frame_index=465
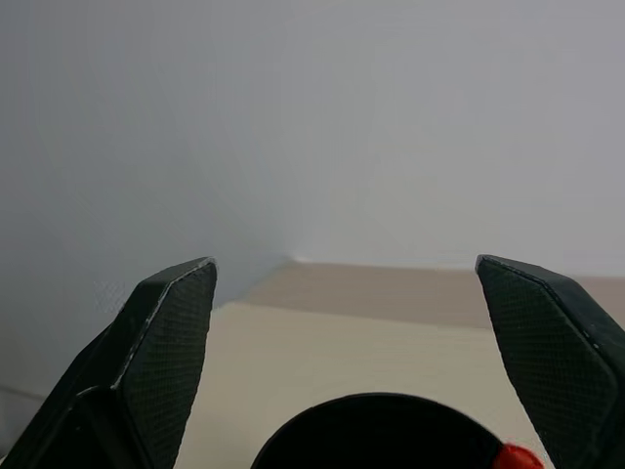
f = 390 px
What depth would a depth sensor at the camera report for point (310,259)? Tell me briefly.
Approximately 72.0 centimetres.
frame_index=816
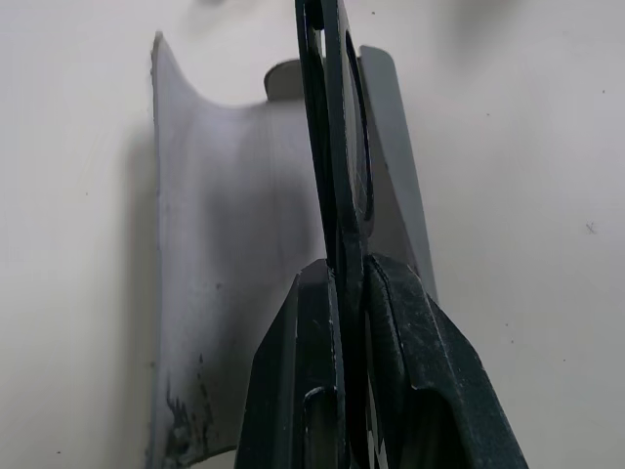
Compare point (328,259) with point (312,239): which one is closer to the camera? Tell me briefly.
Point (328,259) is nearer the lens.
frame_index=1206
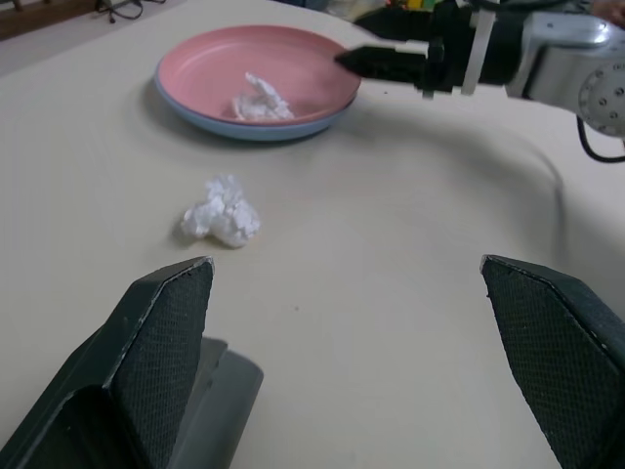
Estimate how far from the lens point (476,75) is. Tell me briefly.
30.2 centimetres or so.
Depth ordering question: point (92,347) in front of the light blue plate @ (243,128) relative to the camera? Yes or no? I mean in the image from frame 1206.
Yes.
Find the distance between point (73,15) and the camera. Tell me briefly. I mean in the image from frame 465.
I'd estimate 75.1 centimetres.
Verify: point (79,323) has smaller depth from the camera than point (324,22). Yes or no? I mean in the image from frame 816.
No.
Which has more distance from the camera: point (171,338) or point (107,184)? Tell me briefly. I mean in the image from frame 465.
The farther one is point (107,184).
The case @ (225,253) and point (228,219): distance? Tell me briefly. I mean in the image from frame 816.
It comes to 1.5 centimetres.
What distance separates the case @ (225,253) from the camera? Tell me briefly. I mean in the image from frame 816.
Somewhere near 14.6 centimetres.
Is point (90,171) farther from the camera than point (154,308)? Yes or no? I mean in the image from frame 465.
Yes.
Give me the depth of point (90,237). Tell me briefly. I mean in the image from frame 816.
That's 17.0 centimetres.
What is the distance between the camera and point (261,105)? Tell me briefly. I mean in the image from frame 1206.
Point (261,105) sits about 34.7 centimetres away.
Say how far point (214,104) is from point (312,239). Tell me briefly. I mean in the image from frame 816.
I get 8.6 centimetres.
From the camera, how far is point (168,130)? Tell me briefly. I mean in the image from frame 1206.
It's about 34.4 centimetres away.
